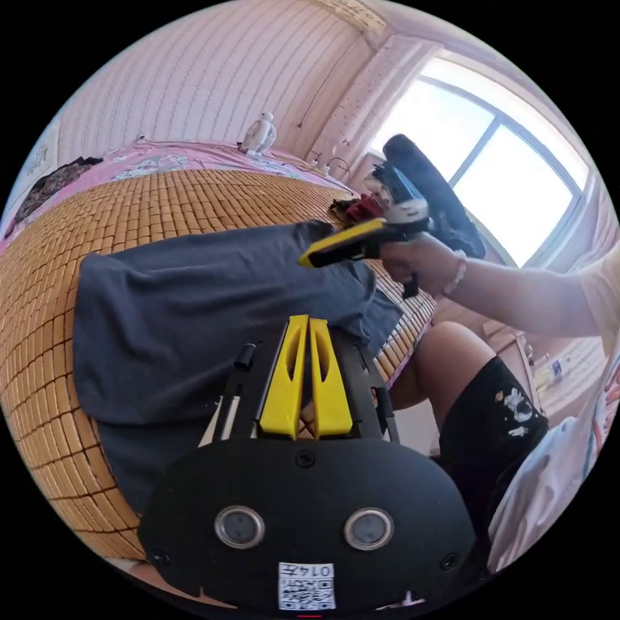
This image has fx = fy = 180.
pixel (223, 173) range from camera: 585 mm.
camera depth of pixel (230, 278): 280 mm.
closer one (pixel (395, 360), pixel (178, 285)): Pixel (178, 285).
